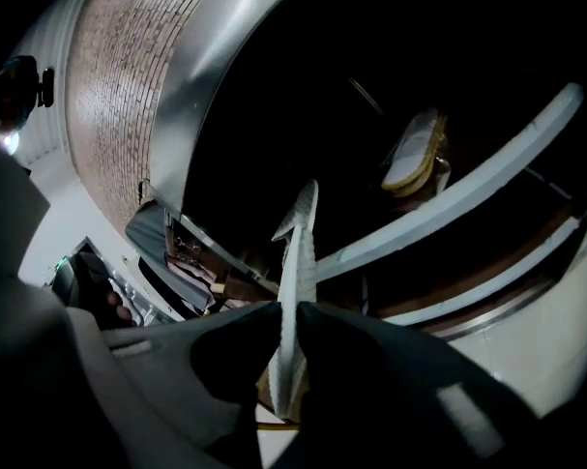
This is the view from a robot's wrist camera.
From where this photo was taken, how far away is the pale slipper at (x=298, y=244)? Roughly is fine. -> About 115 mm.
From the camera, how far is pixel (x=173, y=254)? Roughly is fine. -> Roughly 332 mm from the viewpoint.
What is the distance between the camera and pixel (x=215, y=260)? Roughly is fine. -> 335 mm or so.
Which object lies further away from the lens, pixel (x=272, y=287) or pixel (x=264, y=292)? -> Pixel (x=264, y=292), I'd say.
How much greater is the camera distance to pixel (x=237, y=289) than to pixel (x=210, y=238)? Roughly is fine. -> Roughly 70 mm farther from the camera.
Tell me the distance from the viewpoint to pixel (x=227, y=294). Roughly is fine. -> Maybe 281 mm.
